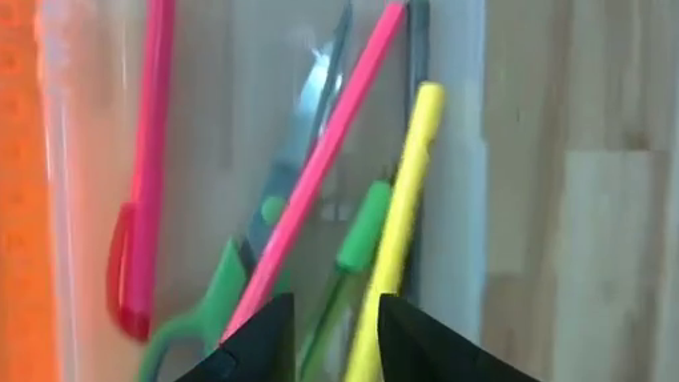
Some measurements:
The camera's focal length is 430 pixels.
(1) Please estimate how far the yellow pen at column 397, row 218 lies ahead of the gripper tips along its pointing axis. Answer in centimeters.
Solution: About 5.1 centimeters.
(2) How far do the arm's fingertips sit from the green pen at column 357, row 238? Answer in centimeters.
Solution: About 5.2 centimeters.
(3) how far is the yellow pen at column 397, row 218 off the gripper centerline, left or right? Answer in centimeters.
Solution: 2.3 centimeters right.
